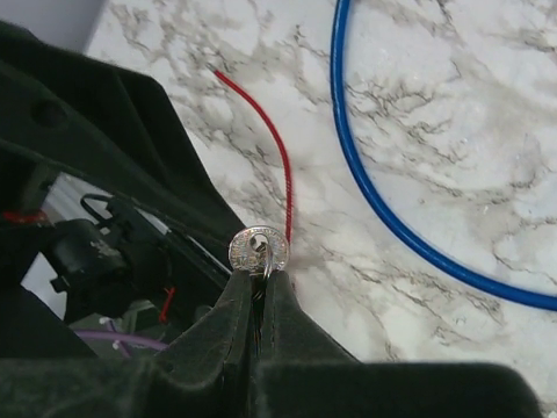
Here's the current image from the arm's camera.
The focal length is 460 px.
Input: How far are the surface at (x=370, y=47) and the surface at (x=322, y=261) from each other, in mm? Return JSON.
Output: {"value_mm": 198}
Input: I want to know how far the surface at (x=438, y=264) is from the surface at (x=425, y=269). Give it in mm. Return JSON.
Output: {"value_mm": 16}
Input: Does the surface at (x=425, y=269) appear closer to the camera than the surface at (x=267, y=215) in this picture? Return JSON.
Output: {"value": true}
Input: Could you estimate how far the surface at (x=438, y=264) is from the camera, in mm? Return JSON.
Output: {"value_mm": 370}
